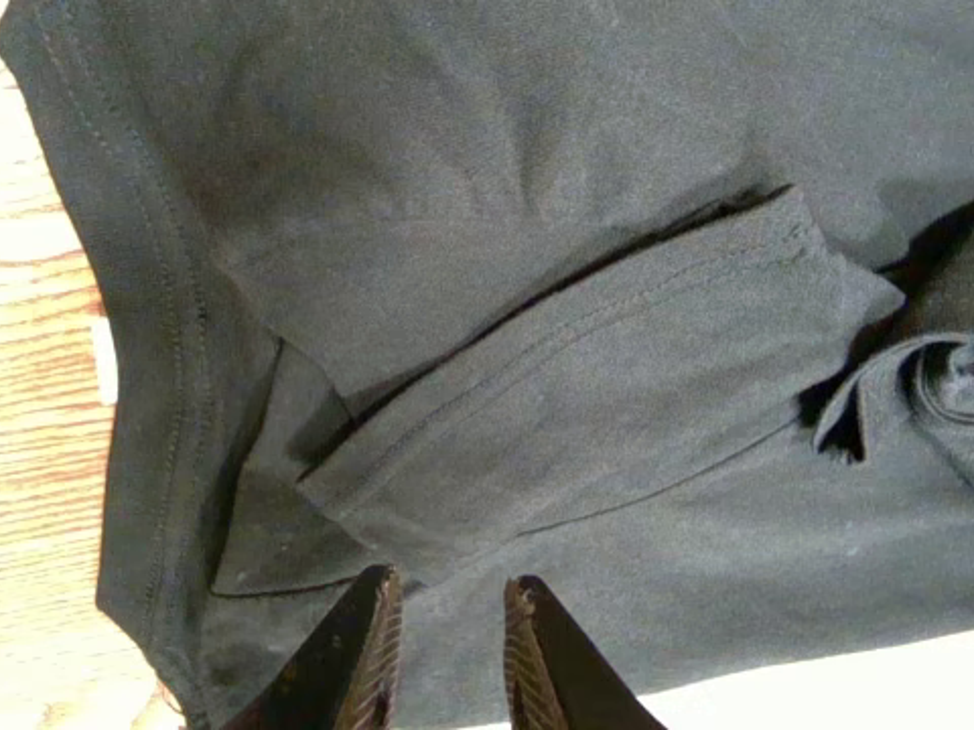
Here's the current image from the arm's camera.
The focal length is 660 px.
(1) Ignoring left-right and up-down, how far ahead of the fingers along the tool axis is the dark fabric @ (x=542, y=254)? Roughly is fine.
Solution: About 12 cm
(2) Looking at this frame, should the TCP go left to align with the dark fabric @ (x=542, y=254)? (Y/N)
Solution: N
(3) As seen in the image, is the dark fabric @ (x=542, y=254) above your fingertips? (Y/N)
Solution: Y
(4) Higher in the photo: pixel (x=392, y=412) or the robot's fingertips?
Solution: Pixel (x=392, y=412)
